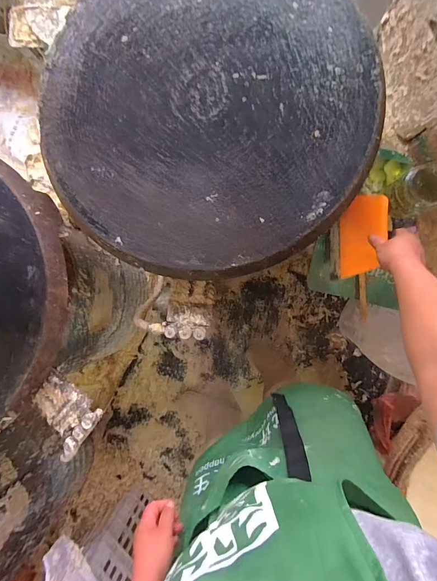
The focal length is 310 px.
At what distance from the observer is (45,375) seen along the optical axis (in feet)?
2.091

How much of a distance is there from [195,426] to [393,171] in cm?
116.3

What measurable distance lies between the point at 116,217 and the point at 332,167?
0.400 m

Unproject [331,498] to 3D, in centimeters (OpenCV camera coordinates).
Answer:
(9.9, 18.2, 28.2)

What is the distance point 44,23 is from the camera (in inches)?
40.96

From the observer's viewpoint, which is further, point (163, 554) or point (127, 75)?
point (127, 75)

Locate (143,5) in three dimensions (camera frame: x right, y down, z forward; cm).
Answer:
(-14.0, -53.7, 57.5)

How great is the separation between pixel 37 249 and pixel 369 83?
67.8cm

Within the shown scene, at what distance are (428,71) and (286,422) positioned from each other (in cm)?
77.0

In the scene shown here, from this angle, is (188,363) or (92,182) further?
(188,363)

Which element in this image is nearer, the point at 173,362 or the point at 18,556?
the point at 18,556

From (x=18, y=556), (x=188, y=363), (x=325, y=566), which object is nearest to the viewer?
(x=325, y=566)

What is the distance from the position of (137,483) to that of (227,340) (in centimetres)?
70.8

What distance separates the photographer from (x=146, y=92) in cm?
56.7

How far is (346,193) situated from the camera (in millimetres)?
544

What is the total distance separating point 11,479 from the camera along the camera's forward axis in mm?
955

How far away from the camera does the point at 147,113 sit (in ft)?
1.860

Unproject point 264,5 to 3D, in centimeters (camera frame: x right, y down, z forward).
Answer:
(8.3, -51.7, 55.2)

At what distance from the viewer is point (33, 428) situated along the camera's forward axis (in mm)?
1121

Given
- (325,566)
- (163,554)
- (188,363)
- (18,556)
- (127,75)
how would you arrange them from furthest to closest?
(188,363)
(18,556)
(127,75)
(163,554)
(325,566)

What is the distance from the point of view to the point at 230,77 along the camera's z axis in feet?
1.810

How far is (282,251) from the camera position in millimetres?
560

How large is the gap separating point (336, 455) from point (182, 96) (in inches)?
25.93
